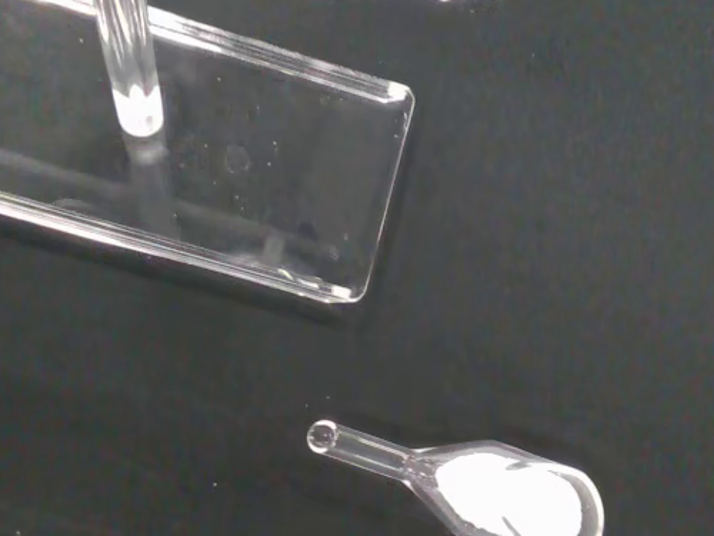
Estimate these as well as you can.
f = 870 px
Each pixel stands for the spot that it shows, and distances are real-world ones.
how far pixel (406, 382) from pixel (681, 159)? 16.0 centimeters
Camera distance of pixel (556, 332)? 34.1 centimeters
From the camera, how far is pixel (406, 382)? 32.6 centimeters
